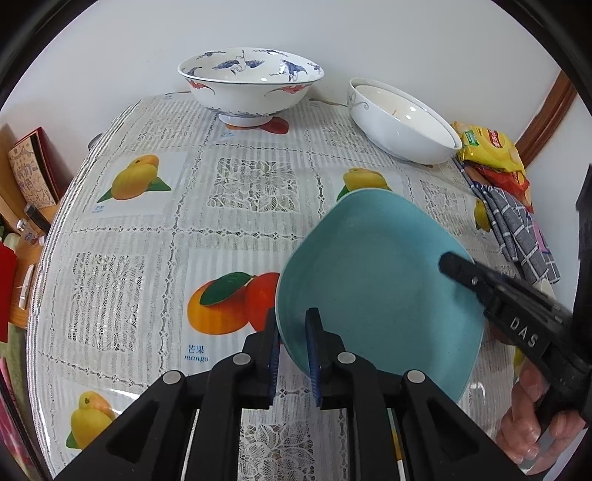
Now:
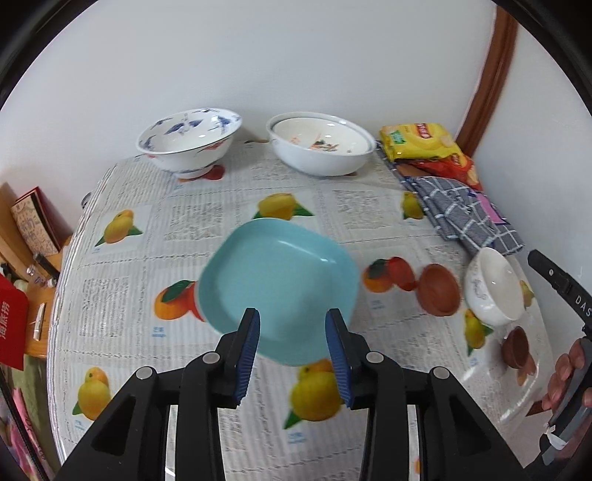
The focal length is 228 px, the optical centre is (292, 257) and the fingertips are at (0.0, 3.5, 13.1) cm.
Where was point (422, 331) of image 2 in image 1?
[489, 358]
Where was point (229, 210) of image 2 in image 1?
[302, 177]
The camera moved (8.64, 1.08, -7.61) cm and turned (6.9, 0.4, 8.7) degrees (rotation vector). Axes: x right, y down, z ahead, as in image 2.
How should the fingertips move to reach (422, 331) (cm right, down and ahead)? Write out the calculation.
Same point in image 1: (489, 358)
Lens distortion: too large to triangulate
Depth by eye ≈ 23.4 cm
Right of the camera ≈ 15.8 cm
Down from the camera ≈ 9.0 cm
From the fingertips = (right, down, depth) - fingertips = (15.8, 9.0, 23.4) - (0.0, 3.5, 13.1) = (15.8, 5.5, 10.3) cm
Would the fingertips close on that exact spot? no
